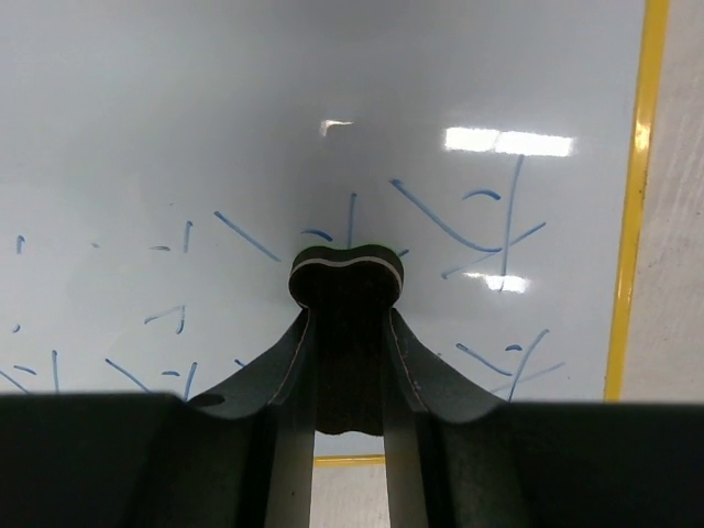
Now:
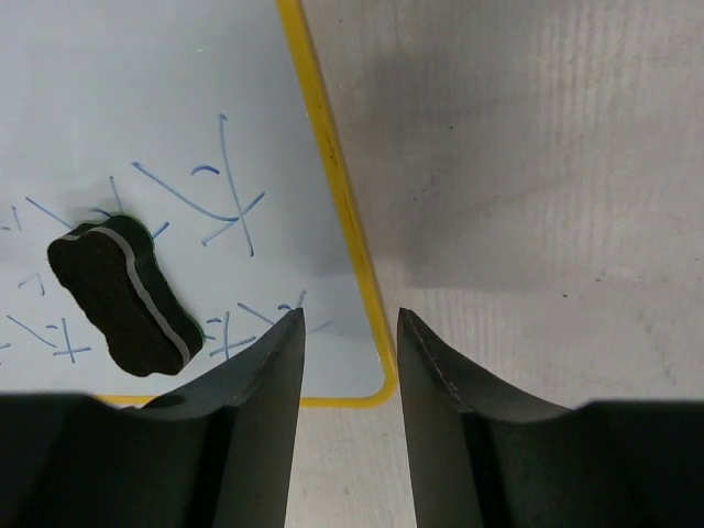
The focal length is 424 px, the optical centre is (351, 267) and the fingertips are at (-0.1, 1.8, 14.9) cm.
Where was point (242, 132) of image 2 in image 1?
[546, 160]
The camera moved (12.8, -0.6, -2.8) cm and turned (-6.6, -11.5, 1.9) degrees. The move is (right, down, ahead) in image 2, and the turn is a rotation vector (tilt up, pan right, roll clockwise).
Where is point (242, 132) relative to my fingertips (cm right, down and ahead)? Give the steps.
In image 1: (546, 160)
Lens distortion: small
With the camera's turn undone = (546, 160) rotated by (6.6, 11.5, -1.9) degrees = (667, 79)
Disparity in x = 667 - 242 = 425 px
Pixels from centre = 667 - 351 = 316 px
Depth = (focal length * move right - pixels from centre * move ahead) / disparity = (424 * 12.8 - 316 * (-2.8)) / 425 = (5427.2 - (-884.8)) / 425 = 6312 / 425 = 14.9 cm
Right of the camera = (x - centre x) * depth / focal length = (242 - 351) * 14.9 / 424 = -3.8 cm
Down from the camera = (y - centre y) * depth / focal length = (132 - 267) * 14.9 / 424 = -4.7 cm
From the fingertips = (right, down, depth) - fingertips = (-3.8, -4.7, 14.9) - (-0.1, 1.8, 14.9) = (-3.7, -6.5, 0.0) cm
Is that point where the fingertips would close? no
